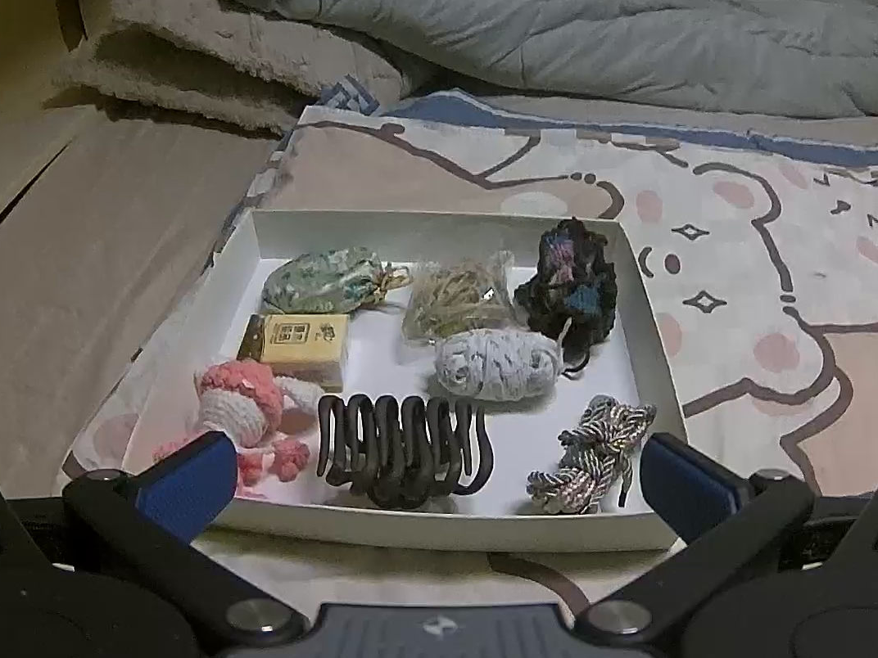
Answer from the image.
### With x increasing rightward in the image, would sorting the list [the green patterned pouch, the dark crochet scrunchie] by ascending x leave it unchanged?
yes

### If this photo were rotated 180 degrees, would the white tray @ (648,321) end up right of centre?
no

### If a line-scan sensor read this frame column by column starting from the right edge, which would it capture first, the green patterned pouch or the grey yarn ball?
the grey yarn ball

